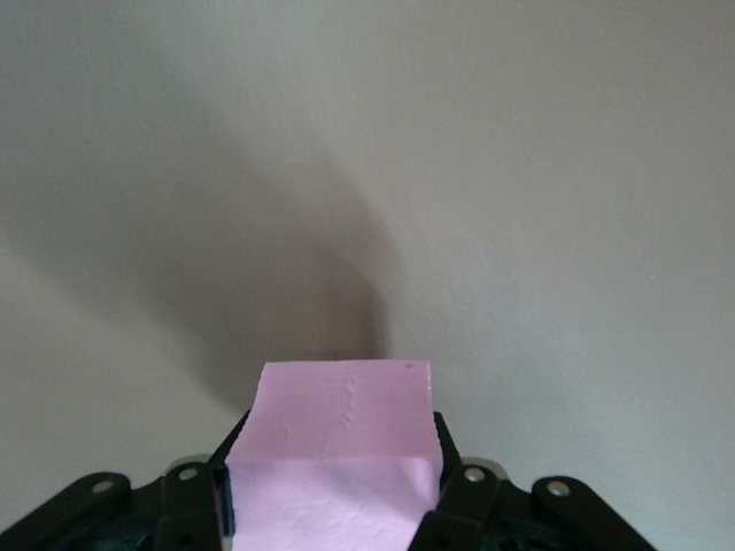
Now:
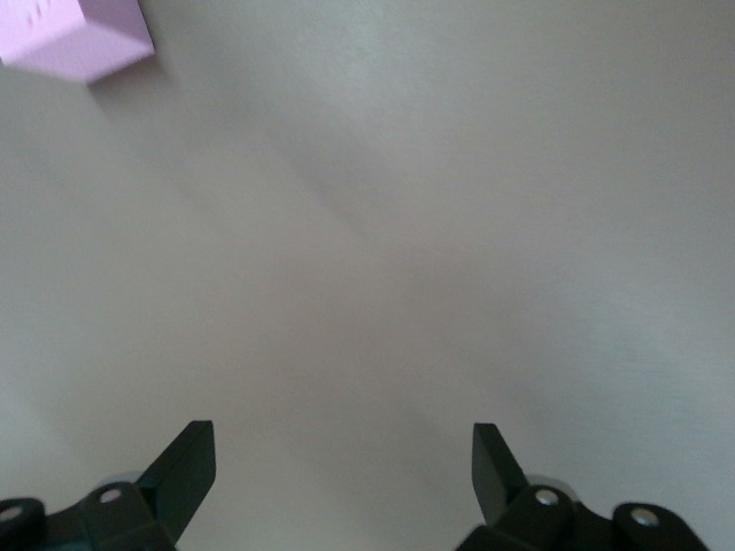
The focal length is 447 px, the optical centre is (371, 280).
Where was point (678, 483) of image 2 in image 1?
[436, 263]
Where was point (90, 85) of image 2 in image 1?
out of view
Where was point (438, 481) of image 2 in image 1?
[45, 261]
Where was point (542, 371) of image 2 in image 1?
[220, 35]
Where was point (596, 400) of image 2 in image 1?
[314, 102]
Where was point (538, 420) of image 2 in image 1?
[216, 139]
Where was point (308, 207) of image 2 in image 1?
out of view
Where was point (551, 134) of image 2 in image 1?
out of view
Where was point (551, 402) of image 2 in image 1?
[238, 102]
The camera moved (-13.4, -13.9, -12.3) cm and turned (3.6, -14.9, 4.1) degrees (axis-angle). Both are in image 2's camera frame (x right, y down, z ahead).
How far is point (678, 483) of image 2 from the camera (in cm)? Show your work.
In image 1: (436, 263)
Lens distortion: small
Without the rotation = (436, 263) rotated by (-3.6, 14.9, -4.1) degrees = (562, 282)
Shift in y = 282 − 483 = -201 px
Pixels from centre = 282 − 280 = 2 px
Depth = (focal length × move down − pixels from centre × move ahead) / shift = (447 × (-13.9) − 2 × (-12.3)) / (-201) = (-6213.3 − (-24.6)) / (-201) = -6188.7 / (-201) = 30.8 cm
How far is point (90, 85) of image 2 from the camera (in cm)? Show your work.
In image 1: out of view, so can't triangulate
Estimated depth ≈ 31.0 cm
